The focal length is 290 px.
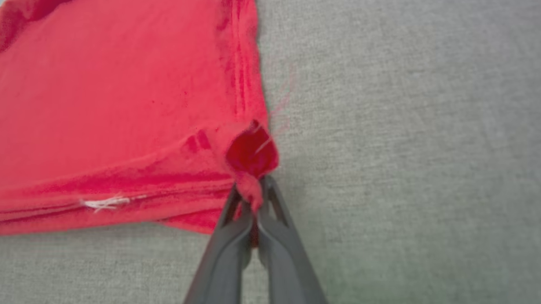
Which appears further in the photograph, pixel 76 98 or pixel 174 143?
pixel 76 98

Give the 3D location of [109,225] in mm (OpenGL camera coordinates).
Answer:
(-82, -37, -137)

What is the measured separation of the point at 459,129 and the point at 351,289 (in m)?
0.082

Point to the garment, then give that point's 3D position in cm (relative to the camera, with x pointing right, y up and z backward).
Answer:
(84, 95), at (-12.3, 3.7, -18.0)

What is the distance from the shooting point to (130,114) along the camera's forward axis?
0.530ft

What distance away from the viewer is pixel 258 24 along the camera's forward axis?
0.598 feet

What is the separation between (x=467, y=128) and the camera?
0.127 metres

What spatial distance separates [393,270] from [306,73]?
0.103 metres

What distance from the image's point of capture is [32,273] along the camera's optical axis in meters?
0.133

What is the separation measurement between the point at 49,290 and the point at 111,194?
56 mm

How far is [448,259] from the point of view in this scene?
0.106 meters

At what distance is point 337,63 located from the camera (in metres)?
0.155

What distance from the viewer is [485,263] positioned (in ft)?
0.340

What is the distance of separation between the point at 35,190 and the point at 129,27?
0.420ft

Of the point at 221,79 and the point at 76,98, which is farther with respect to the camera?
the point at 76,98

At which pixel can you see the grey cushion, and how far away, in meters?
[432,136], 0.128 meters

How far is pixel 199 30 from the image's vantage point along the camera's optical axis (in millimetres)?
179

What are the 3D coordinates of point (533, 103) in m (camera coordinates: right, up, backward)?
(0.114, 0.021, -0.127)

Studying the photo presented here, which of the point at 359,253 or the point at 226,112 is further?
the point at 226,112
